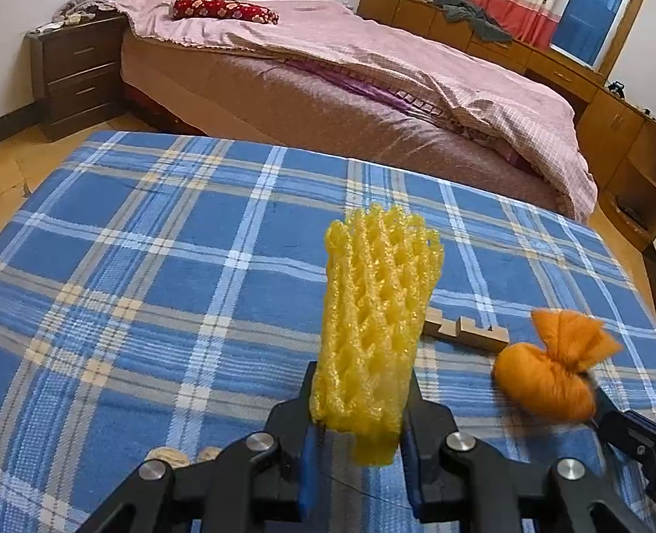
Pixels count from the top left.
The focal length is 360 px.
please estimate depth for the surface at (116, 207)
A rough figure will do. 21cm
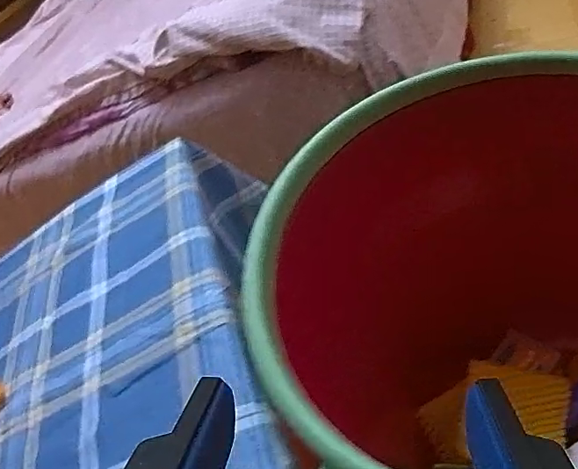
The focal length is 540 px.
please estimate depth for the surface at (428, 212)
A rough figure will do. 32cm
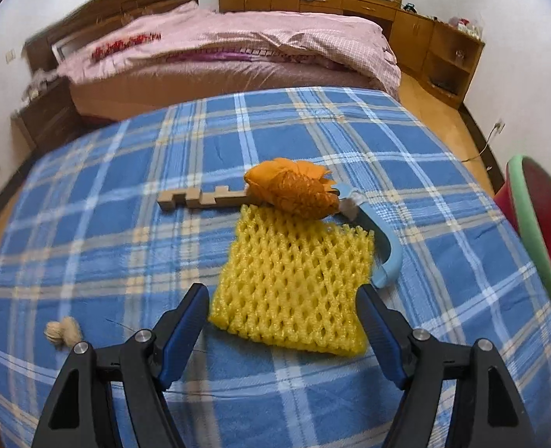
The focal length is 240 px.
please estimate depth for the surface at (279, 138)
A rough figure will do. 21cm
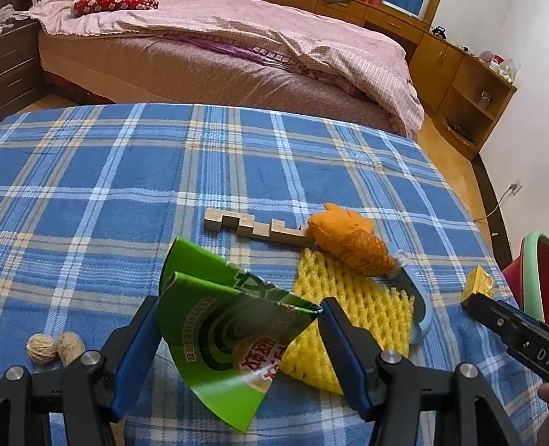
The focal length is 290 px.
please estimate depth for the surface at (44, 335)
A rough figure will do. 10cm
